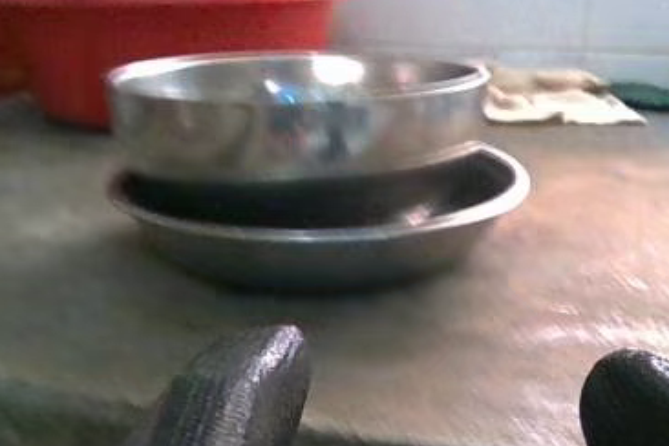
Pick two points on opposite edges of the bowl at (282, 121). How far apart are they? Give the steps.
Real size: about 13.2 cm
Opposite edges: (114, 121), (479, 121)
Size in the image = 479 - 114 = 365 px
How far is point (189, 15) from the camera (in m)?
0.464
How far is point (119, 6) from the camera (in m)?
0.446
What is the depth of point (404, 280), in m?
0.265
